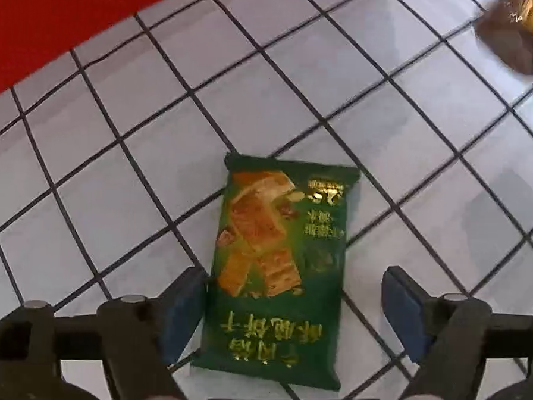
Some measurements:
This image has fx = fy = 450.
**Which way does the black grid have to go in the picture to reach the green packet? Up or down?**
down

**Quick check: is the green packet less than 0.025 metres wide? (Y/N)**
N

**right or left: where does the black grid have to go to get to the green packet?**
right

